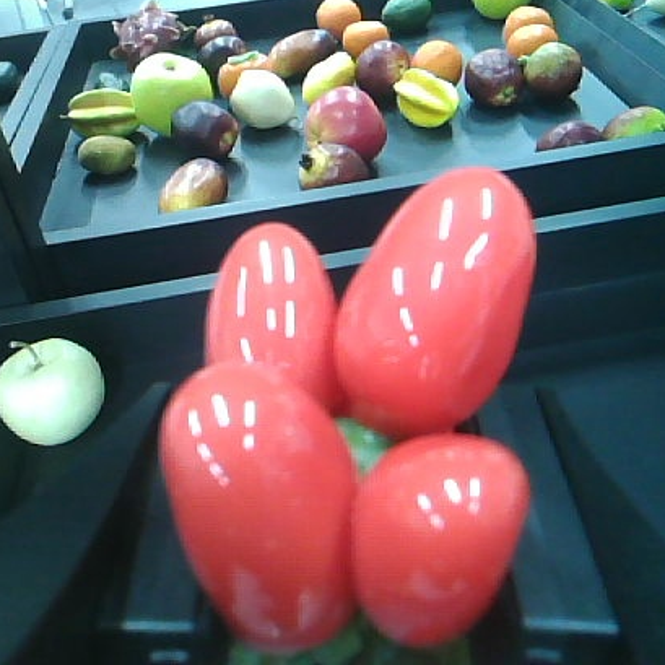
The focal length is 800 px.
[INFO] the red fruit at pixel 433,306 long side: 1.6 inches
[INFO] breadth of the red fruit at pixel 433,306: 0.9 inches
